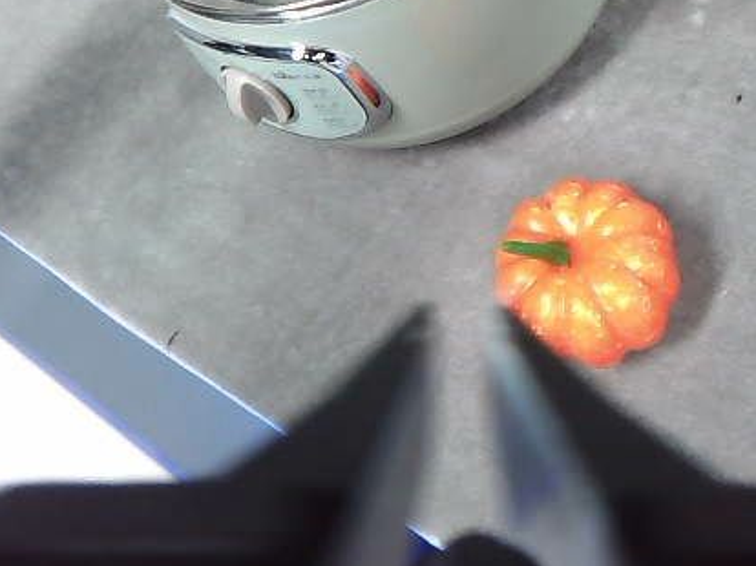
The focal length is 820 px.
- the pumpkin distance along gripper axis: 7.3 inches
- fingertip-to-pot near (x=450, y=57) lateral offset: left 0.2 inches
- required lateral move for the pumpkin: right
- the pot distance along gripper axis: 10.2 inches
